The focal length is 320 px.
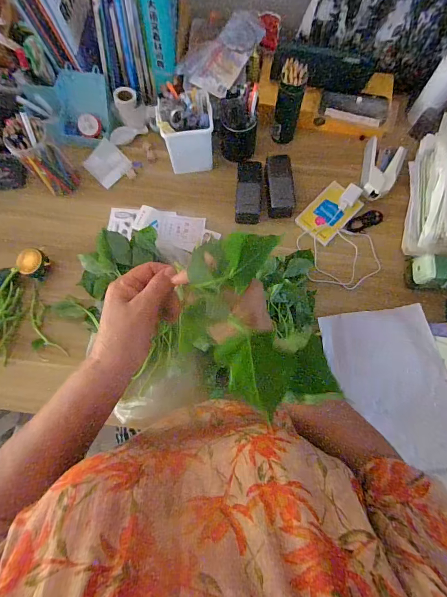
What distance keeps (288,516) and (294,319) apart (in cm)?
41.1

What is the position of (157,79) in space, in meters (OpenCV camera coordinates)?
(-0.145, -0.482, 0.716)

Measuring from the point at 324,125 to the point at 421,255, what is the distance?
36.7cm

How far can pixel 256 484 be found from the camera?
263 millimetres

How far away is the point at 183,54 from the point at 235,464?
32.22 inches

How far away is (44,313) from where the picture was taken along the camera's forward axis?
684 millimetres

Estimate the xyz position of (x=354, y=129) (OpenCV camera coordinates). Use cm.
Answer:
(30.1, -38.7, 74.4)

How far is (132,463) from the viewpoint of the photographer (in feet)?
0.923

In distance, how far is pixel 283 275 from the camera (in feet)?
2.006

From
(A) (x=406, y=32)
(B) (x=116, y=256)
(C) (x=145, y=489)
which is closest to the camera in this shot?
(C) (x=145, y=489)

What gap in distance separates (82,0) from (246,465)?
3.105ft

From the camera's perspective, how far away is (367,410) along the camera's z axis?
0.637 m

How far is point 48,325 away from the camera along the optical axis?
0.685 meters

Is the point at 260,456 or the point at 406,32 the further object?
the point at 406,32

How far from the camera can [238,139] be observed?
695 millimetres

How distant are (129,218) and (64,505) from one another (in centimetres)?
59.8

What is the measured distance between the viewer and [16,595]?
20.0 cm

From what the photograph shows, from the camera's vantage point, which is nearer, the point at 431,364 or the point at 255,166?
the point at 431,364

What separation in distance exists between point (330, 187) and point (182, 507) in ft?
2.261

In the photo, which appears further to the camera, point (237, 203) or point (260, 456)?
point (237, 203)

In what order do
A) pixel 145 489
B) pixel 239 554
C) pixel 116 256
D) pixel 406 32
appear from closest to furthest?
pixel 239 554 < pixel 145 489 < pixel 116 256 < pixel 406 32

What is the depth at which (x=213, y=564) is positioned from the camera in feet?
0.718

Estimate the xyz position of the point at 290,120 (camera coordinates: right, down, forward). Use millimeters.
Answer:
(149, -394, 721)
